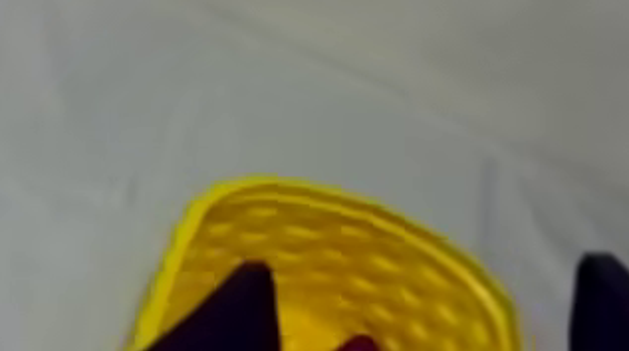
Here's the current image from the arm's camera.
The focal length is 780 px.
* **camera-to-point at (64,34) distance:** 0.510 metres
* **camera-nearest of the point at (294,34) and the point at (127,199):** the point at (127,199)
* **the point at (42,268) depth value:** 0.413 metres
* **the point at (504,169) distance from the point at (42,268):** 0.353 metres
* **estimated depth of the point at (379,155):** 0.550 metres
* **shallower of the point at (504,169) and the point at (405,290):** the point at (405,290)
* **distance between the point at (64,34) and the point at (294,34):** 0.173 metres
